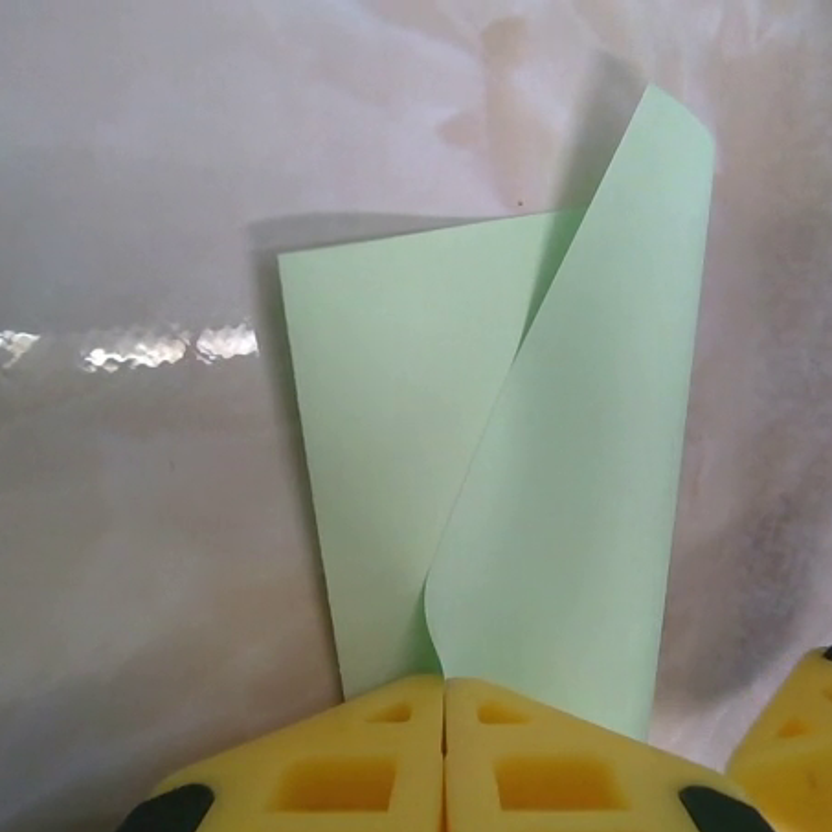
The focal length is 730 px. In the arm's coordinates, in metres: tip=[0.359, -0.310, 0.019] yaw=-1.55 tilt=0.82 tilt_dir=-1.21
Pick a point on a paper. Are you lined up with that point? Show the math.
Paper: pixel (498, 467)
Spot straight below the gripper: (437, 705)
Offset right in the picture ≈ 0.010 m
Offset up in the picture ≈ 0.031 m
Picture right, in the arm's axes = (cos(yaw), sin(yaw)) = (cos(-1.55), sin(-1.55)) = (0.021, -1.000)
Picture up, in the arm's axes = (-sin(yaw), cos(yaw)) = (1.000, 0.021)
Move = offset right · picture right + offset up · picture up = 0.010 · (0.021, -1.000) + 0.031 · (1.000, 0.021) = (0.031, -0.009) m
New position = tip + move = (0.359, -0.310) + (0.031, -0.009) = (0.390, -0.319) m
Length of the move = √(0.031² + (-0.009)²) = 0.032 m
Lined up (within 0.02 m)? 0.032 ≥ 0.02, so no
